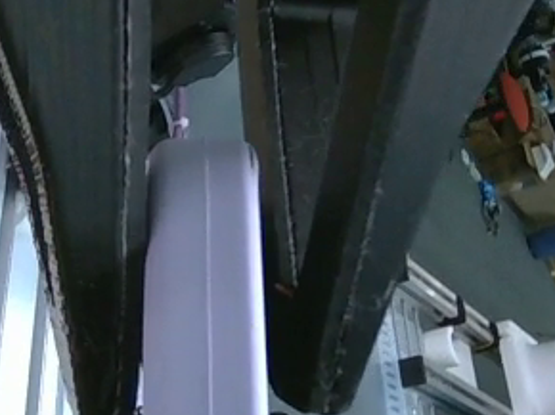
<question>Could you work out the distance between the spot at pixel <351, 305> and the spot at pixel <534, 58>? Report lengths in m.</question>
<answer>2.269 meters</answer>
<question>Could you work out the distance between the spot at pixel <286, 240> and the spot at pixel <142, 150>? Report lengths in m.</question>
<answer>0.034 meters</answer>
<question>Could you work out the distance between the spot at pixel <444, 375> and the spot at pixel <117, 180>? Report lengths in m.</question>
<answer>0.821 meters</answer>
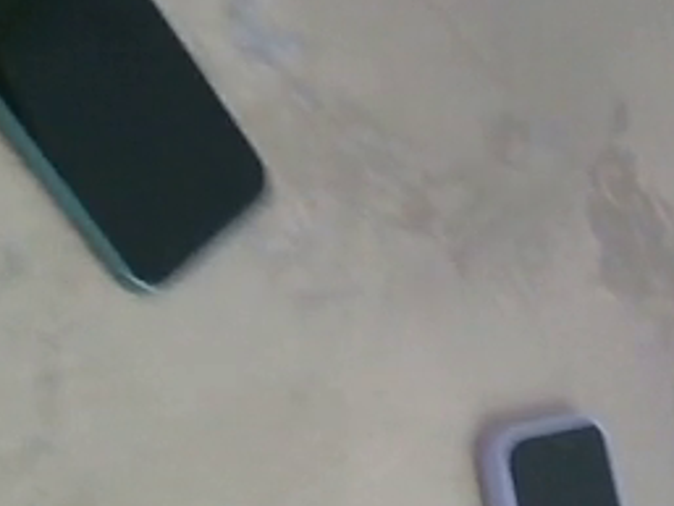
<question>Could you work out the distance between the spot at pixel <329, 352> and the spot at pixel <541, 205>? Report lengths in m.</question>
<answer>0.157 meters</answer>
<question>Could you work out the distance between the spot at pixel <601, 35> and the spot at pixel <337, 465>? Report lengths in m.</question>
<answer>0.312 meters</answer>
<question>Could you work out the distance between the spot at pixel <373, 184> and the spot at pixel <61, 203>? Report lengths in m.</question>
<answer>0.133 meters</answer>
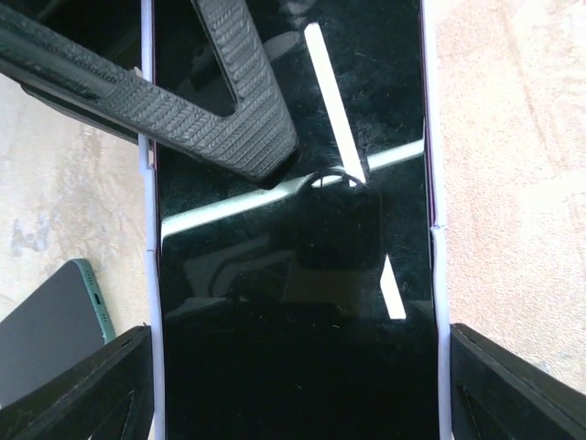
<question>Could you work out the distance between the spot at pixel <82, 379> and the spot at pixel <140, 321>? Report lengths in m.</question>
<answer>0.172 meters</answer>
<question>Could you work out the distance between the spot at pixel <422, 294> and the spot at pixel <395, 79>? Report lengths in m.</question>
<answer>0.056 meters</answer>
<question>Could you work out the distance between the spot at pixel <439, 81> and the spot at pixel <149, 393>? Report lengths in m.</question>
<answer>0.148 meters</answer>
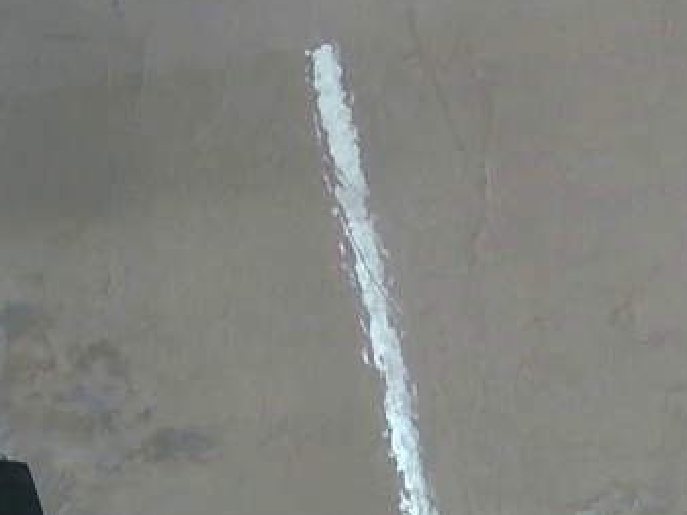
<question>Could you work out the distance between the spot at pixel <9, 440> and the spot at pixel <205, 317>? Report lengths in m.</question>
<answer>0.060 meters</answer>
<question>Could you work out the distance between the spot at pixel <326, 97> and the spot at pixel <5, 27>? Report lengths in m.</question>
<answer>0.093 meters</answer>
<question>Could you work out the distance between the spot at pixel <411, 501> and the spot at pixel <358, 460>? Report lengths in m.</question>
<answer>0.019 meters</answer>
